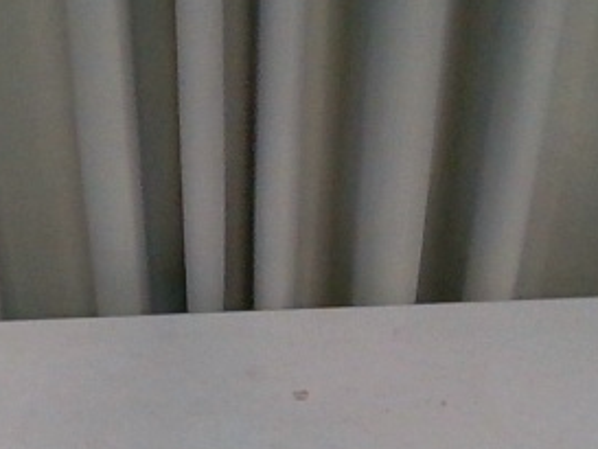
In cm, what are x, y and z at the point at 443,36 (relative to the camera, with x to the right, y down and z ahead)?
(8.3, -10.8, 54.0)

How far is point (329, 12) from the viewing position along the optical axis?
549 mm

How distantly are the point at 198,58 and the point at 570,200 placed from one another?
28.5cm

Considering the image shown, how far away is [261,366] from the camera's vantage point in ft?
1.718

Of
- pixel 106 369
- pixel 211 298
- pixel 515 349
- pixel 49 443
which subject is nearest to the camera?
pixel 49 443

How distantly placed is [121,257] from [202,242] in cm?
5.9

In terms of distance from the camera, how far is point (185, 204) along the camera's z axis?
0.576m

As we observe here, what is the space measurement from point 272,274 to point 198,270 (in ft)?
0.165

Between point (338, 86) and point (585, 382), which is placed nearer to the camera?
point (585, 382)

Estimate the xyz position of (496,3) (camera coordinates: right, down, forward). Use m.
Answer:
(0.115, -0.129, 0.553)

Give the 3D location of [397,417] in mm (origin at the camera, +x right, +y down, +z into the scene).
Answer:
(54, 107, 479)

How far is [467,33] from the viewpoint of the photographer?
0.563 m

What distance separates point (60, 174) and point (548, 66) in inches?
12.49

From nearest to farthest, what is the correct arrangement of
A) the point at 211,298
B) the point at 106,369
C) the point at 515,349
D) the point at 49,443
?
1. the point at 49,443
2. the point at 106,369
3. the point at 515,349
4. the point at 211,298

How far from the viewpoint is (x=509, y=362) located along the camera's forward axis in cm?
53.7

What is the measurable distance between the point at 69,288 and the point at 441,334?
27.0 centimetres

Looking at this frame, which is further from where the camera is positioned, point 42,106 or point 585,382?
point 42,106

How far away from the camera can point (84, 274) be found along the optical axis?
628 millimetres

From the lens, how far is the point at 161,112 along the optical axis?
567 mm

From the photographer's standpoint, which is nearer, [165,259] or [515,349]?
[515,349]

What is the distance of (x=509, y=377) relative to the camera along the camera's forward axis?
0.521m

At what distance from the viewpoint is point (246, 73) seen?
555 mm

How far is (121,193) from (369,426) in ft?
0.742
